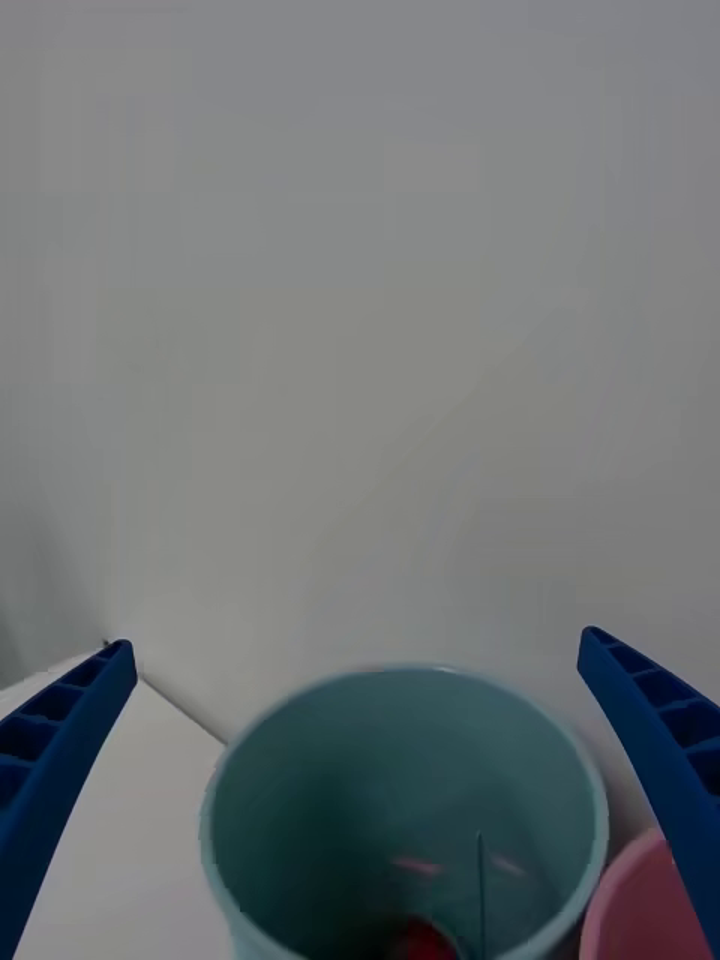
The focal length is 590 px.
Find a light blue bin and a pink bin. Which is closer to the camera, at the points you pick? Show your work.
Light blue bin: pixel (329, 818), depth: about 32.8 cm
Pink bin: pixel (644, 902), depth: about 21.3 cm
Compare the depths: 21.3 < 32.8
Answer: pink bin
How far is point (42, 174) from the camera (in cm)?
54.1
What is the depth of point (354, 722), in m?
0.33
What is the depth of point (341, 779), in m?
0.33
